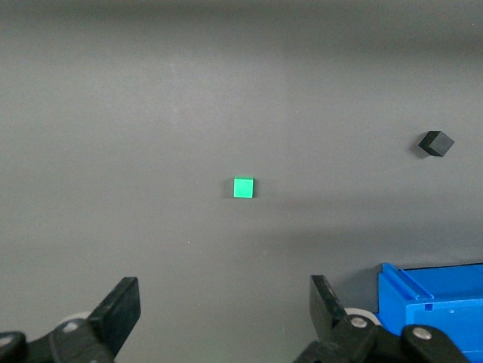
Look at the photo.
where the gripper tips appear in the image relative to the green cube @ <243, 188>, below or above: below
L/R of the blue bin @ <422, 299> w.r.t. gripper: right
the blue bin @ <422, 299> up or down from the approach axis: down
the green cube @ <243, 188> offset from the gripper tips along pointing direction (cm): 39.9
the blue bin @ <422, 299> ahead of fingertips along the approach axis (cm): 28.4
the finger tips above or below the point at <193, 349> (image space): above
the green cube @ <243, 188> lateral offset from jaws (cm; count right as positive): 0.9
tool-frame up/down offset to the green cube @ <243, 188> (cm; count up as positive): 2.0
